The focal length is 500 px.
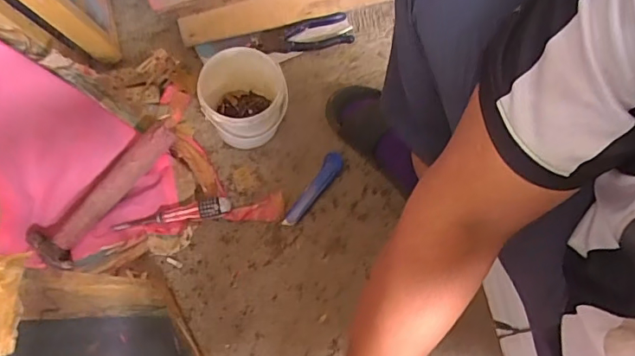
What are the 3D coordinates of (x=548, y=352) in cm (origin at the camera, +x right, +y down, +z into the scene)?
(22.4, 16.9, 48.1)

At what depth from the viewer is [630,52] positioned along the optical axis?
26.0cm

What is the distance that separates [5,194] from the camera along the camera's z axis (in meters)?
0.71

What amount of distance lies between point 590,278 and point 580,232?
39 mm

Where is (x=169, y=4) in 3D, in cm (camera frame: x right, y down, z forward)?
(-24.7, -28.9, 83.1)

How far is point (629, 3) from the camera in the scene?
248 millimetres

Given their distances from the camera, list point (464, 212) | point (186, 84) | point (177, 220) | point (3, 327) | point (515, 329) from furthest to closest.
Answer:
point (186, 84), point (177, 220), point (515, 329), point (464, 212), point (3, 327)

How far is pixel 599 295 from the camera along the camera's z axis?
40.1 cm

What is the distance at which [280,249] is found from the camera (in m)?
0.76

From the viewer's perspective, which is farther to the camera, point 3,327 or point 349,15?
point 349,15

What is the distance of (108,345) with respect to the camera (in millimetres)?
491

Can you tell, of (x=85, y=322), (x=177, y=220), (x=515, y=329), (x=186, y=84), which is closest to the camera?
(x=85, y=322)

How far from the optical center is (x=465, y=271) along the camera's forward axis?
41.2 centimetres

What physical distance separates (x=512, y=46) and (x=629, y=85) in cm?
7.9

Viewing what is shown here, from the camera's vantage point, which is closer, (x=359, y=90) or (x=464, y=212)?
(x=464, y=212)

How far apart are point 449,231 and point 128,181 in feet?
1.74

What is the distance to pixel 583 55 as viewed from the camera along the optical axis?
286 mm

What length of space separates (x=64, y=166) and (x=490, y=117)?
2.109 feet

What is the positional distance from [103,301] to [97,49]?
450mm

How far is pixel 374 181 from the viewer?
804 millimetres

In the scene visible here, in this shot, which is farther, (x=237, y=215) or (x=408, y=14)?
(x=237, y=215)

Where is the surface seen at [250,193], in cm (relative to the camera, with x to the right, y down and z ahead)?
(-10.7, 2.4, 79.8)

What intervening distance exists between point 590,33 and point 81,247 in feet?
2.31
